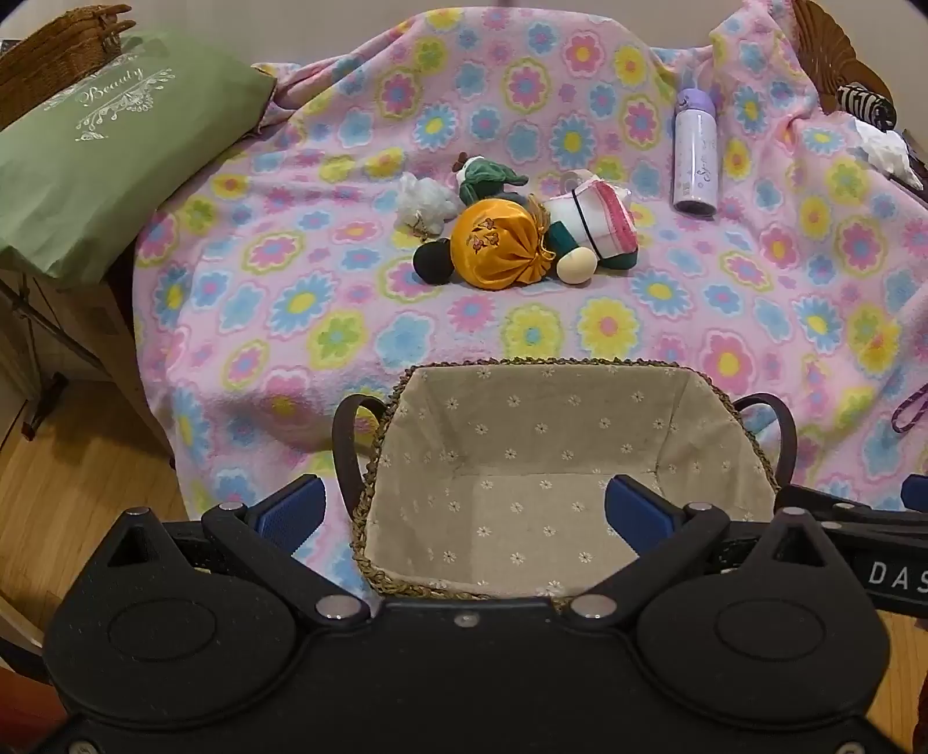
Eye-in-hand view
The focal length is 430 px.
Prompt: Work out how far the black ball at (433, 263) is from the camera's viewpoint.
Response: 37.7 centimeters from the camera.

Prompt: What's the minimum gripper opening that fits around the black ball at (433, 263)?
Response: 3.5 centimeters

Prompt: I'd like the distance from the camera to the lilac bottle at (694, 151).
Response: The camera is 46.7 centimeters from the lilac bottle at (694, 151).

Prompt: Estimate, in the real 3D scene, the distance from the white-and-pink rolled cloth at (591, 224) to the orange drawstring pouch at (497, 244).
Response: That's roughly 9.5 centimeters.

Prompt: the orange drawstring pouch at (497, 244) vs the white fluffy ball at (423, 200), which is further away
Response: Looks like the white fluffy ball.

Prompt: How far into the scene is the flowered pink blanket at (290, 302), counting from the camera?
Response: Looks like 37.7 centimeters.

